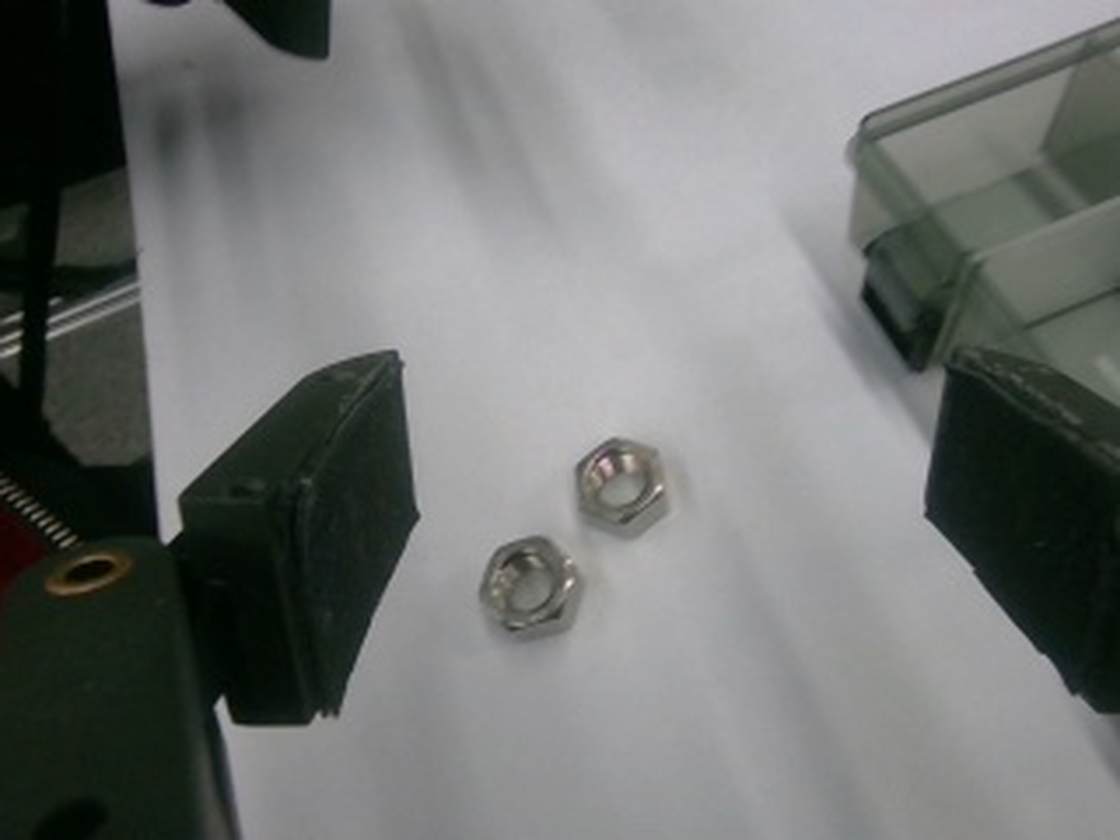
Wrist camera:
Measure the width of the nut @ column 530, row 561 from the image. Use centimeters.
2.3 cm
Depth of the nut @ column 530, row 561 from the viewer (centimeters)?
18.4 cm
